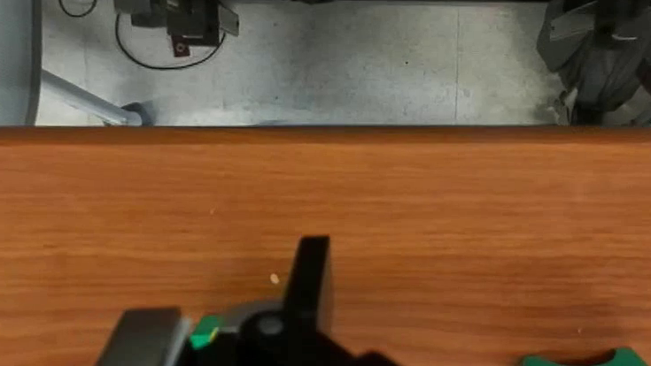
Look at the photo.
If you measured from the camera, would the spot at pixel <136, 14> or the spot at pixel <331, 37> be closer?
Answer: The spot at pixel <136, 14>
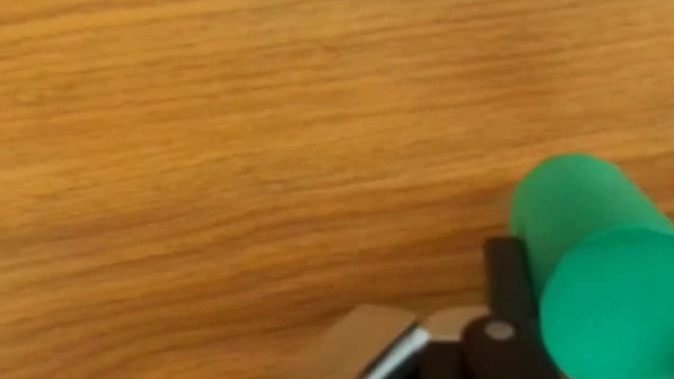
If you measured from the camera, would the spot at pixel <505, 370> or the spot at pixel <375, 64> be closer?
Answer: The spot at pixel <505, 370>
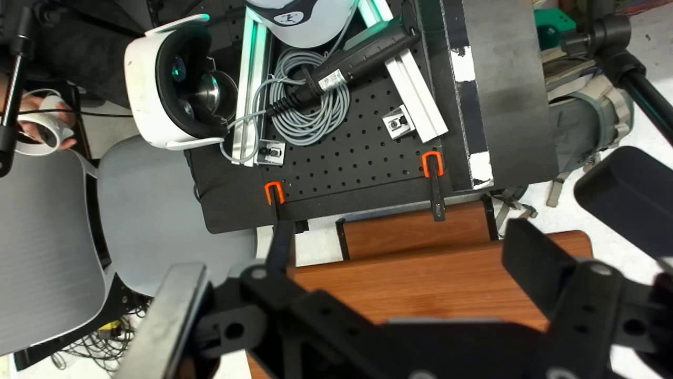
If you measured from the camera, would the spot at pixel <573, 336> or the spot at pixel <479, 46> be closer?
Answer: The spot at pixel <573, 336>
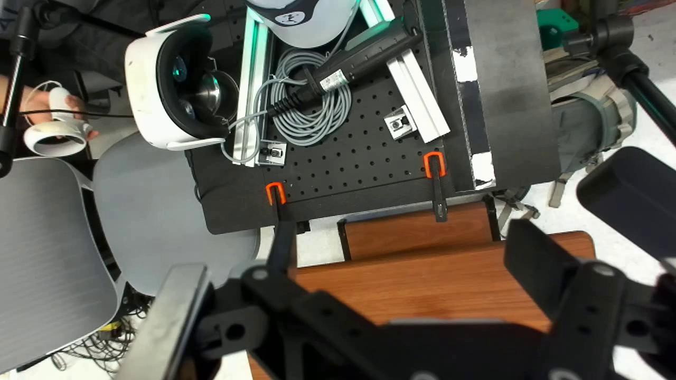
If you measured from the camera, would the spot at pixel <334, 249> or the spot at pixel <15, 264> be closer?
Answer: The spot at pixel <15, 264>
